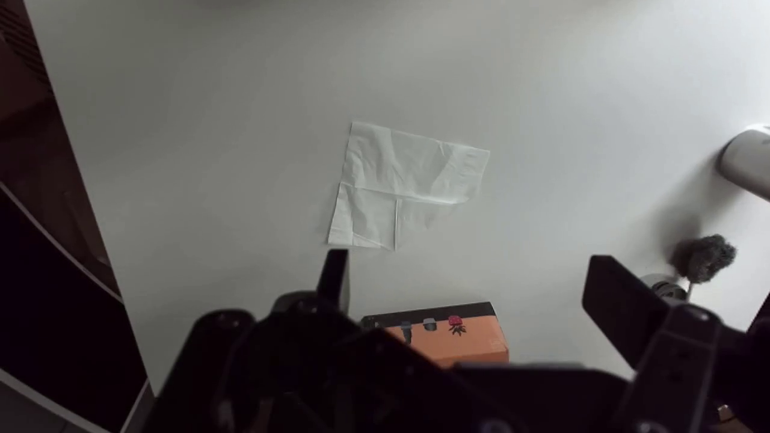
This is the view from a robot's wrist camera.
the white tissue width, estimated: 19.0cm.
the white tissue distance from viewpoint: 68.1cm.
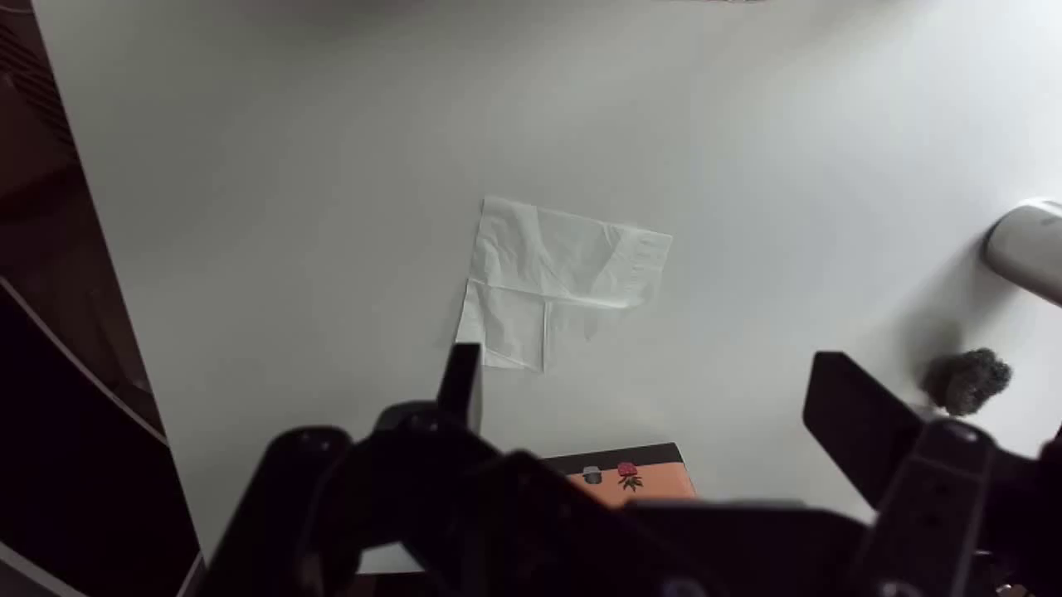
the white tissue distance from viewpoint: 69.1cm.
